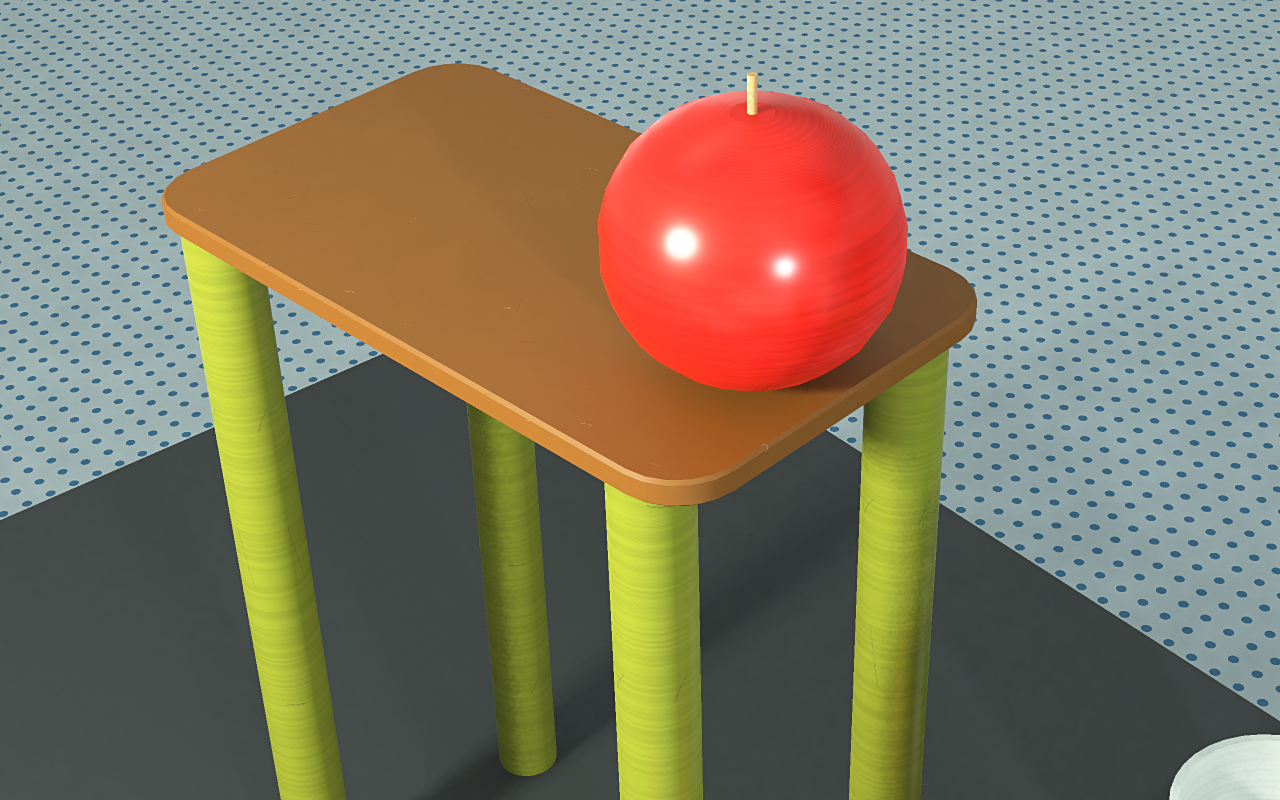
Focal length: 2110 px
[request] Less than 600 cm from the camera: is that where the surface at (38, 286) is?
[reply] Yes
[request] I'd like the distance from the camera to the surface at (867, 712). (Unit: centimetres)
[reply] 66.5 cm
[request] Which has the larger distance to the camera, the surface at (693, 261) or the surface at (39, 526)?
[reply] The surface at (39, 526)
[request] Which has more distance from the camera: the surface at (518, 607) or the surface at (736, 322)?
[reply] The surface at (518, 607)
[request] Is the gap between the camera and the surface at (1079, 68) smaller than 600 cm?
[reply] Yes
